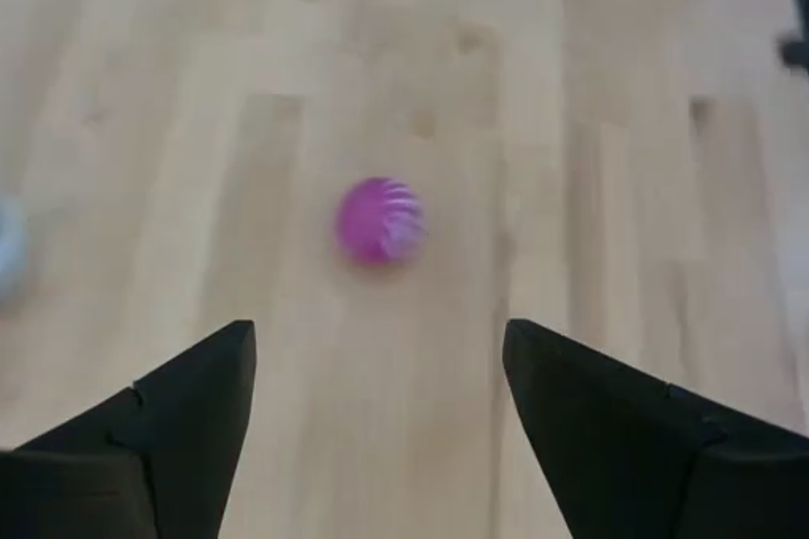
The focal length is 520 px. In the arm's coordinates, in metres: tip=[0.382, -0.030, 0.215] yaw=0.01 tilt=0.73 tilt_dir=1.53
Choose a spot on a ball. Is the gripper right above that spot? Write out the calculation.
Ball: at (379, 220)
Spot straight below the gripper: (341, 421)
Error right in the image ≈ 0.021 m
Error up in the image ≈ 0.114 m
Image right, in the arm's axes = (cos(yaw), sin(yaw)) = (cos(0.01), sin(0.01)) = (1.000, 0.010)
Image up, in the arm's axes = (-sin(yaw), cos(yaw)) = (-0.010, 1.000)
Move = error right * image right + error up * image up = 0.021 * (1.000, 0.010) + 0.114 * (-0.010, 1.000) = (0.020, 0.114) m
New position = tip + move = (0.382, -0.030) + (0.020, 0.114) = (0.402, 0.084) m
Distance to move = sqrt(0.020^2 + 0.114^2) = 0.116 m
Lined up (within 0.02 m)? 0.116 >= 0.02, so no
